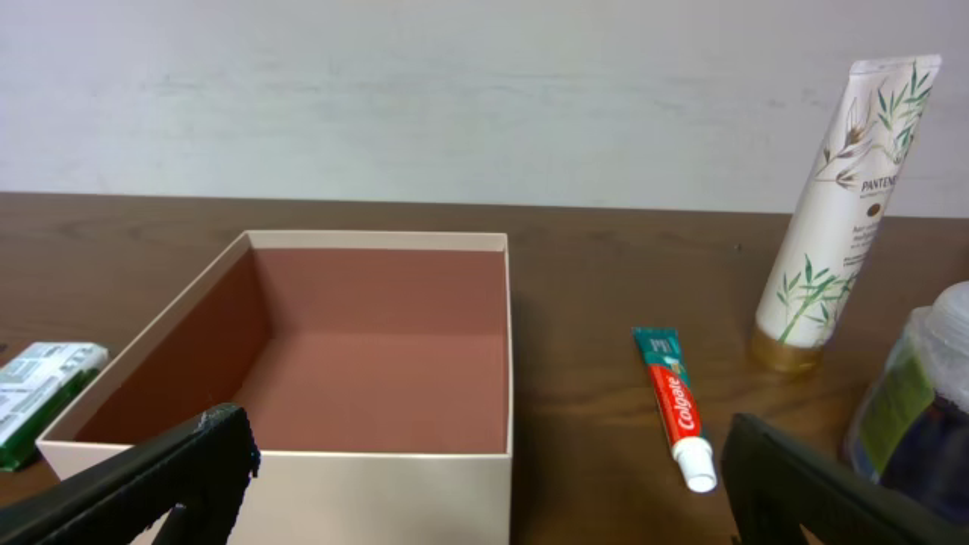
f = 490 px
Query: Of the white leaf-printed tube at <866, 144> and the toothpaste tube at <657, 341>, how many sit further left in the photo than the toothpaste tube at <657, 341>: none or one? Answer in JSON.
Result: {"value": "none"}
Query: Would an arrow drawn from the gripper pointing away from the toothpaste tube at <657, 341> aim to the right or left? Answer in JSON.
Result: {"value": "left"}
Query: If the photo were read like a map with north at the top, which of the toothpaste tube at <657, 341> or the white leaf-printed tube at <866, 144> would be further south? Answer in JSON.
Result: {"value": "the toothpaste tube"}
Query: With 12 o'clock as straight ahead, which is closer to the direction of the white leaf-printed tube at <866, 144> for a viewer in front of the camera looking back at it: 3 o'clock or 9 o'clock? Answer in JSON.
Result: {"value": "9 o'clock"}
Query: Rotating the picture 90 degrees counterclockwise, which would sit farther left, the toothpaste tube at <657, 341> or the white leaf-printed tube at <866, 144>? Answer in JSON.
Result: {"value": "the white leaf-printed tube"}
